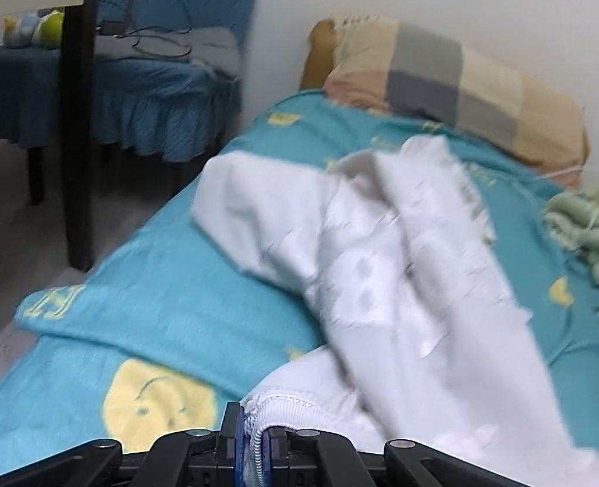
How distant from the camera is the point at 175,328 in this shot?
0.29 metres

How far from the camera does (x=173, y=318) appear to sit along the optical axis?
296 mm

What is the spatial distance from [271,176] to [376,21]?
831 mm

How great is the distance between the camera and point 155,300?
30.9cm

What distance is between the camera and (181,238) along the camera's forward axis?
1.295 feet

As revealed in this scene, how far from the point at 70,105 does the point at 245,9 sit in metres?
0.69

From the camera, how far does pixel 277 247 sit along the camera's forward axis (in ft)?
1.11

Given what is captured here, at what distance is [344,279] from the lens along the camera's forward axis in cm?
26.9

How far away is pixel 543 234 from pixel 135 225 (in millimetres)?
931

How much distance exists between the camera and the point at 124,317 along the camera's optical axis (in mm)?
284

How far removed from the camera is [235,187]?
39.2 centimetres

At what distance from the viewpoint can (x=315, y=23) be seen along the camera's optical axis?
3.832 ft

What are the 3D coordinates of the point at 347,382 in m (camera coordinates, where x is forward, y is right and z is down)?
(0.226, 0.027, 0.074)

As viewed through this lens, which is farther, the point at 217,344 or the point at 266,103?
the point at 266,103

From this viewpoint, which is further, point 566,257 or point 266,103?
point 266,103

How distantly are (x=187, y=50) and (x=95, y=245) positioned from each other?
52.4 cm

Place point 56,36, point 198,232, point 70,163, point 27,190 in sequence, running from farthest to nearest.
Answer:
point 27,190
point 56,36
point 70,163
point 198,232

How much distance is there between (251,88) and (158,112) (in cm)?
43.3

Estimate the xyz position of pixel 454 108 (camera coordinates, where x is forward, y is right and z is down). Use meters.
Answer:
(0.923, 0.356, -0.317)

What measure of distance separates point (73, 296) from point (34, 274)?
0.70 meters

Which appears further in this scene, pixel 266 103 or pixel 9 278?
pixel 266 103

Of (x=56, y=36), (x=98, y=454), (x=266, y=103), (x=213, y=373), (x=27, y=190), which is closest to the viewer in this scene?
(x=98, y=454)

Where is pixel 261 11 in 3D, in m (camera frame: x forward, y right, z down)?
(1.186, -0.094, -0.710)
